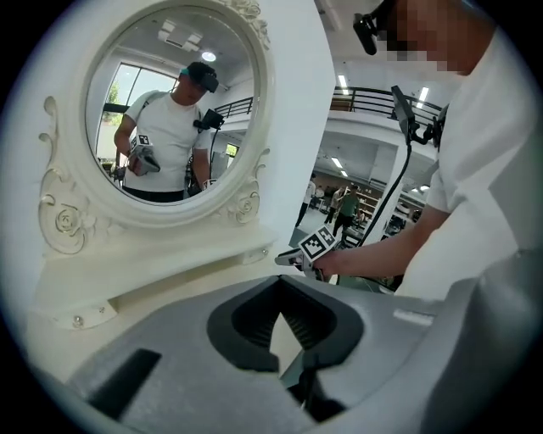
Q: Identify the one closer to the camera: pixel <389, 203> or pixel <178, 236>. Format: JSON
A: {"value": "pixel <178, 236>"}
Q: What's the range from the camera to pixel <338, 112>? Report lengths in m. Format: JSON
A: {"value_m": 2.083}
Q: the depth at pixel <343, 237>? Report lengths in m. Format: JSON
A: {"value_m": 3.125}
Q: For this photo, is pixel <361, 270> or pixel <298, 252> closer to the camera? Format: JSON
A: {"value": "pixel <361, 270>"}
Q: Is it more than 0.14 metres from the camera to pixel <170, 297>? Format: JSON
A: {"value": true}
